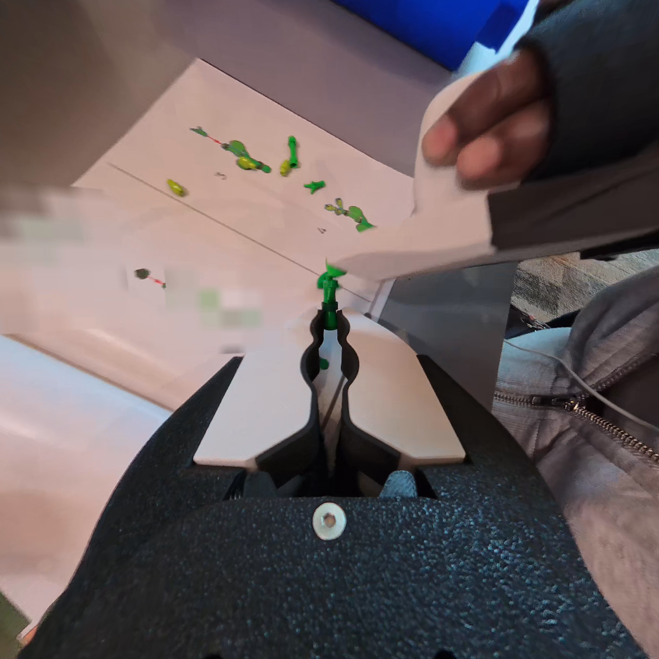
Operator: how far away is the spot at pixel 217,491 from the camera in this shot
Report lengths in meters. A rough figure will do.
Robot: 0.06 m
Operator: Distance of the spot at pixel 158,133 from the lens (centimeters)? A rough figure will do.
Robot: 16 cm
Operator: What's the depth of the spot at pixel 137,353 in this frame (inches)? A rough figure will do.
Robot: 5 in
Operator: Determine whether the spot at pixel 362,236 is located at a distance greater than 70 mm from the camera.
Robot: Yes
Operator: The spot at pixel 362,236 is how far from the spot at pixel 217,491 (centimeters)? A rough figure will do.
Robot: 8 cm
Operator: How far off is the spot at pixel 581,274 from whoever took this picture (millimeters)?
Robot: 1160 mm
